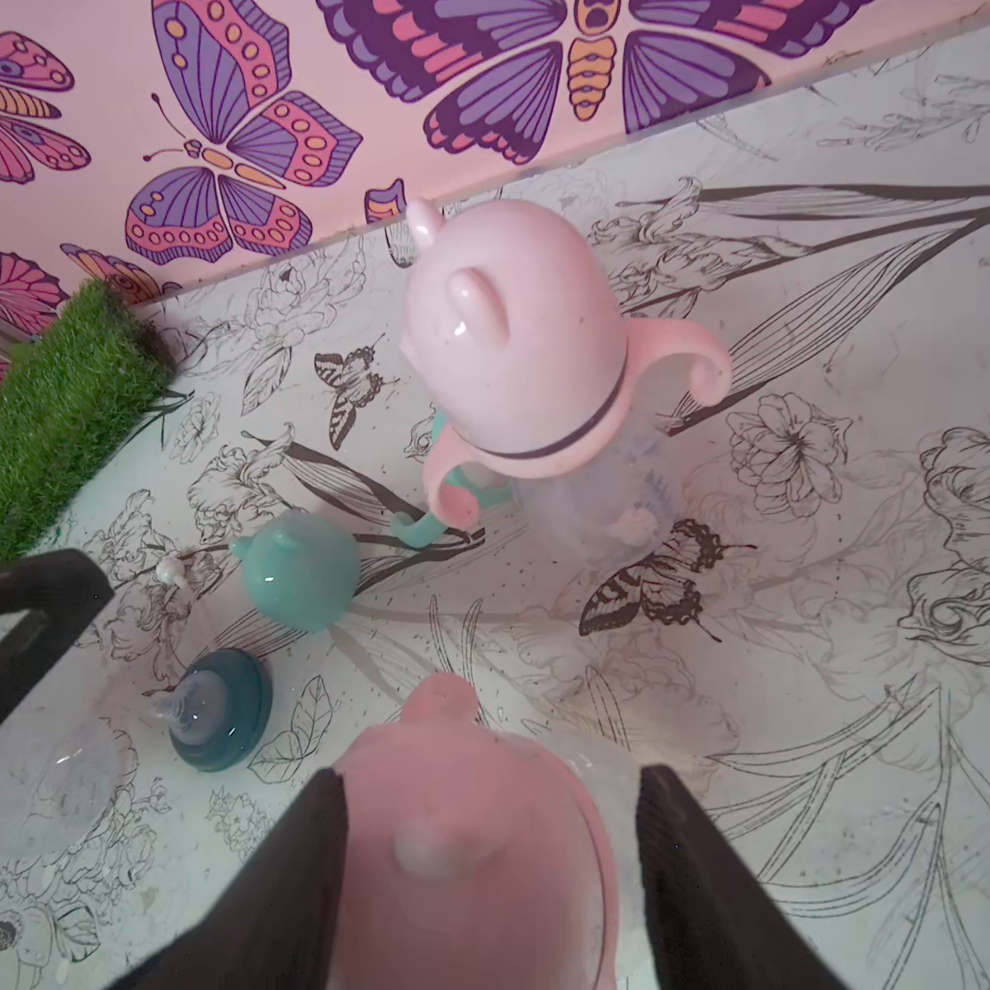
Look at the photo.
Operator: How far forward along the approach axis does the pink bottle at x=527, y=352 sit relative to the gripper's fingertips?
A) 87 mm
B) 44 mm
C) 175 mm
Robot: A
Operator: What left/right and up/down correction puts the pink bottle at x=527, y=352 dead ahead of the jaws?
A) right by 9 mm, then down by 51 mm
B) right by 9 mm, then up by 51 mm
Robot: B
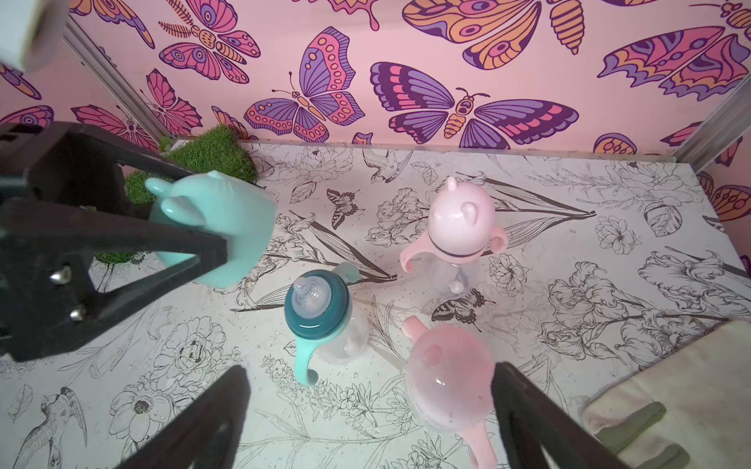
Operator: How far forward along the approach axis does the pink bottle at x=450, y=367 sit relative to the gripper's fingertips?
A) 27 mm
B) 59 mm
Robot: B
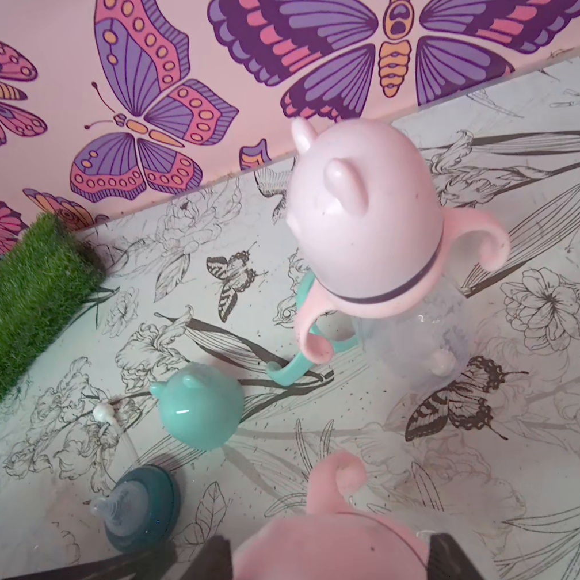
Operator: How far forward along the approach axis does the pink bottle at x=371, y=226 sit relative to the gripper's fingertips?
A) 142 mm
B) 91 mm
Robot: B
